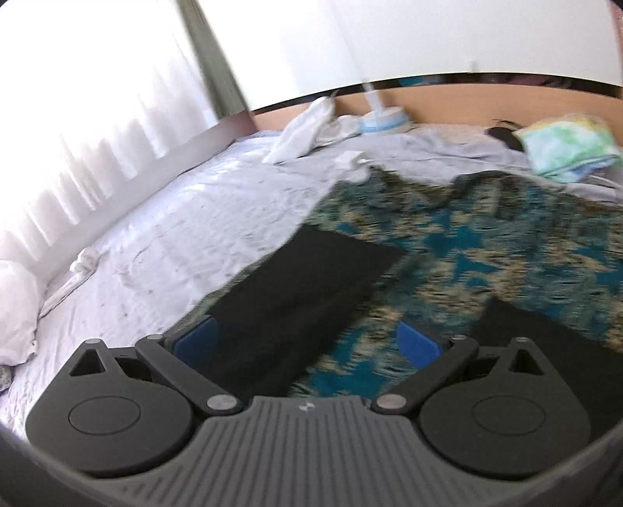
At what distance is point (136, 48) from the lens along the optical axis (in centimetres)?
105.3

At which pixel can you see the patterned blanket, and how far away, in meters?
(487,250), 0.301 meters

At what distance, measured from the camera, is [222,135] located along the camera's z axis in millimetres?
1502

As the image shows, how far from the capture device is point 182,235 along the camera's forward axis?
28.68 inches

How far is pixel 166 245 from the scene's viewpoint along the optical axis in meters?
0.723

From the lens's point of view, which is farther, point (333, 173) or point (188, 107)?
point (188, 107)

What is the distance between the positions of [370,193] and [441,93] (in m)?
0.418

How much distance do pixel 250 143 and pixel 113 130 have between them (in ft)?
2.409

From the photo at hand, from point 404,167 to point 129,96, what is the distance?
1.402m

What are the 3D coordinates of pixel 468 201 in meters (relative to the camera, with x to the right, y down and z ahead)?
(0.228, -0.067, 0.369)

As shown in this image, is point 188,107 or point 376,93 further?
point 188,107

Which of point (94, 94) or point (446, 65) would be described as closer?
point (446, 65)

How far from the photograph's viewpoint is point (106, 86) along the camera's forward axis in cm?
103.4

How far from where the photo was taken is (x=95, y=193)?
1154 mm

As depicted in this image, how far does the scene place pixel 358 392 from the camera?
250 millimetres

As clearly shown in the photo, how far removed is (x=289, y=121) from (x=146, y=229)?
2.447 feet

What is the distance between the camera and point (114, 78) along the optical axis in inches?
41.21

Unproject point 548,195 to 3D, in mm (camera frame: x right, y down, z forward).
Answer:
(344, -75, 307)
